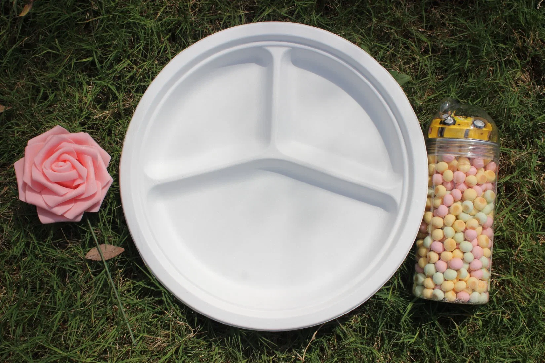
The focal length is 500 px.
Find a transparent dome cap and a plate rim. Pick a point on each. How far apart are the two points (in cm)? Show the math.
Transparent dome cap: pixel (462, 122), depth ≈ 41.4 cm
Plate rim: pixel (409, 141), depth ≈ 41.4 cm
Offset in the image plane ≈ 4.6 cm
Depth offset = 41.4 - 41.4 = 0.0 cm
Distance = √(offset in the image plane² + depth offset²) = √(4.6² + 0.0²) = 4.6 cm
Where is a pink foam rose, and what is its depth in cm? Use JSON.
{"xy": [62, 175], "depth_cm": 41.5}
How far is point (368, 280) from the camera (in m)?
0.411
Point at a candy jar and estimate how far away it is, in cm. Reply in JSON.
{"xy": [458, 206], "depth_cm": 41.4}
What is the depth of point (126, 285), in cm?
47.0
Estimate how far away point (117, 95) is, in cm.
47.6
